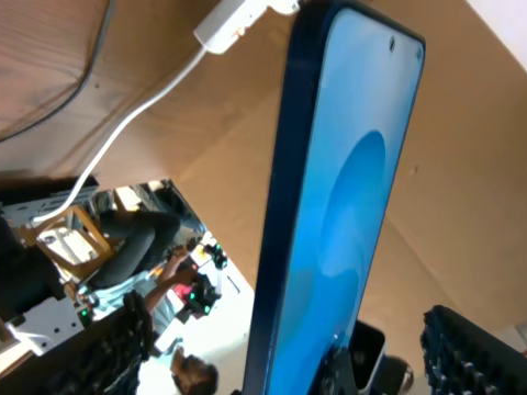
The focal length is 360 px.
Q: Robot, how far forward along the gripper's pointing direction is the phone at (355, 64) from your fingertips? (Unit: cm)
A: 1 centimetre
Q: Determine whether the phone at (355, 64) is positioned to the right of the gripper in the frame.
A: yes
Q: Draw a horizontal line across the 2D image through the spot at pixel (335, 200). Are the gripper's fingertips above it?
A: no
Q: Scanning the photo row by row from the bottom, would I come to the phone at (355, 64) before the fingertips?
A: no
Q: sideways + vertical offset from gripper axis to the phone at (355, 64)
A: 1.5 cm to the right, then 6.4 cm up
